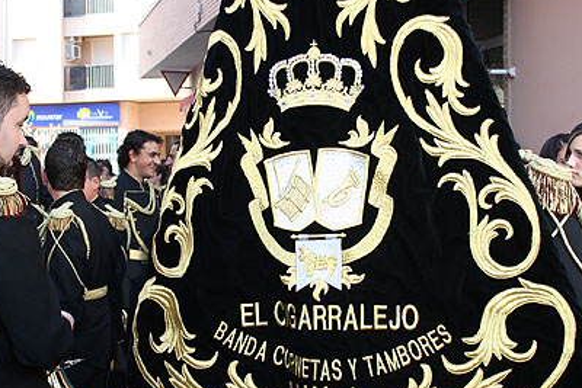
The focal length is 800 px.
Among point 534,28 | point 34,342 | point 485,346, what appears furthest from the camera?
point 534,28

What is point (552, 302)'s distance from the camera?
1916 millimetres

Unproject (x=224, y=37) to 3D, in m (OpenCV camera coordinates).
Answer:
(-0.18, -0.43, 2.24)

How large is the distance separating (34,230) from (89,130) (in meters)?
28.7

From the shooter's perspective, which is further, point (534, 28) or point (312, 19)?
point (534, 28)

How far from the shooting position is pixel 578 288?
2.00 m

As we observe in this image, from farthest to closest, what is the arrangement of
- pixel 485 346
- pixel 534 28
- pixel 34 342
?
1. pixel 534 28
2. pixel 34 342
3. pixel 485 346

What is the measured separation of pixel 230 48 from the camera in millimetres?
2220

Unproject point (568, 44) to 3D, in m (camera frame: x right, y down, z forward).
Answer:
(2.17, -1.17, 6.37)

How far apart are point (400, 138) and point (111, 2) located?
29933 millimetres

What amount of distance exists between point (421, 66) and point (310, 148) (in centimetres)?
35

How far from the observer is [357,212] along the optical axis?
79.0 inches

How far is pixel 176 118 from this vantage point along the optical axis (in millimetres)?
30437

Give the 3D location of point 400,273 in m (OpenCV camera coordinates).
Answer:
(0.27, 0.20, 1.96)

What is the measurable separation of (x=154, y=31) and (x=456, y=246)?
46.5 feet

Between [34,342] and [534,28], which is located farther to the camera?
[534,28]

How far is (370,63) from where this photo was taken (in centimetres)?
206

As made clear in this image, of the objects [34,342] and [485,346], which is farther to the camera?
[34,342]

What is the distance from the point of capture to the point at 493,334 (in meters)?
1.91

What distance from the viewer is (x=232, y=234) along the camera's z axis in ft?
7.00

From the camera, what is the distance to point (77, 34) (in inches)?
1193

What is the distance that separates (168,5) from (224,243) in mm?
12622

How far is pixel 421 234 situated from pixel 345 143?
297 millimetres
